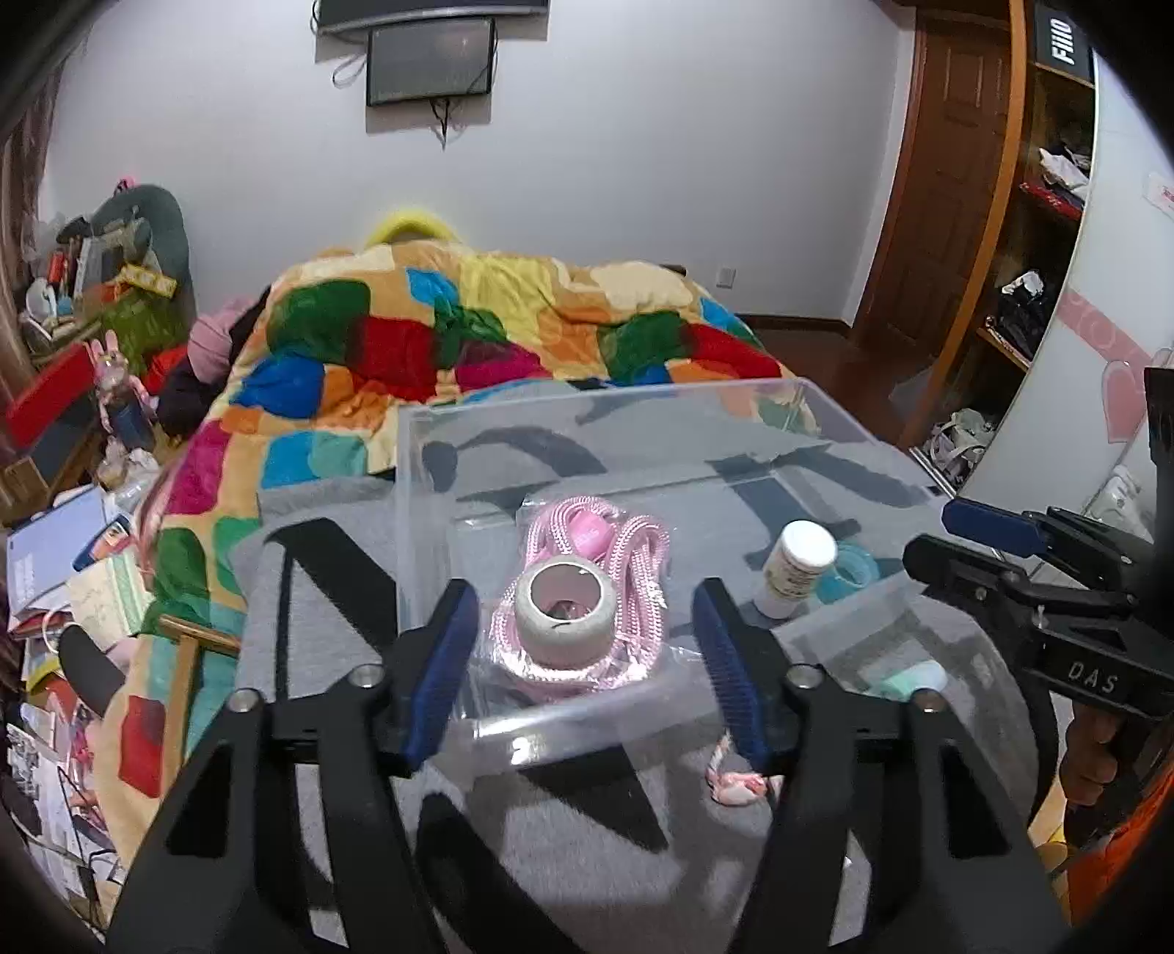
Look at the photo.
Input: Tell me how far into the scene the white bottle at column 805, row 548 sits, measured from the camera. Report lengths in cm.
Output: Close to 18.8 centimetres.
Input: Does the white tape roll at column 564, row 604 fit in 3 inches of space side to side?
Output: Yes
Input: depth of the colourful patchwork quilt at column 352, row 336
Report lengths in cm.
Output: Maybe 53.9 centimetres.
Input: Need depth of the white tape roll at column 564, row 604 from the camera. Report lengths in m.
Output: The camera is 0.168 metres from the white tape roll at column 564, row 604.
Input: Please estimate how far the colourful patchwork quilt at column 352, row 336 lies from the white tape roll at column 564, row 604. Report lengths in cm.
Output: Estimated: 54.2 centimetres.
